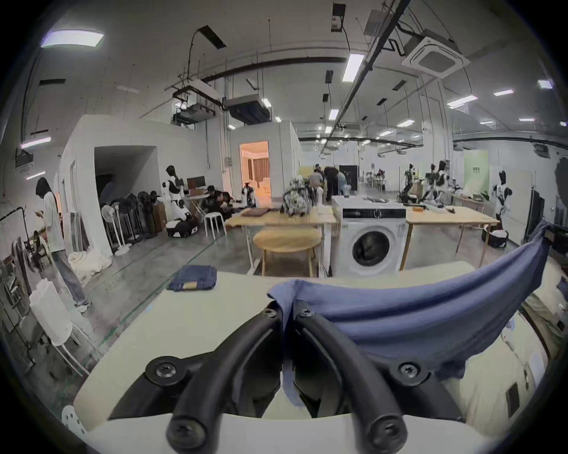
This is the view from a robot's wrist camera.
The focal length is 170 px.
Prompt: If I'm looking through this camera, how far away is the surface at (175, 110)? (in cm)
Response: 389 cm.

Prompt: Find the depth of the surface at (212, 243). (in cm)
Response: 283 cm.

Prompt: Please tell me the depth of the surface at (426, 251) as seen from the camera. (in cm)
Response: 204 cm.

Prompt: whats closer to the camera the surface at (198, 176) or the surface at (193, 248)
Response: The surface at (193, 248).

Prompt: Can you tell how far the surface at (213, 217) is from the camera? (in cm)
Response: 310 cm.

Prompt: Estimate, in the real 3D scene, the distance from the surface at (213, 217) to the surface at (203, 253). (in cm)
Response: 86 cm.

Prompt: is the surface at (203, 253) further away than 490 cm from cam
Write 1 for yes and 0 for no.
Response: 0

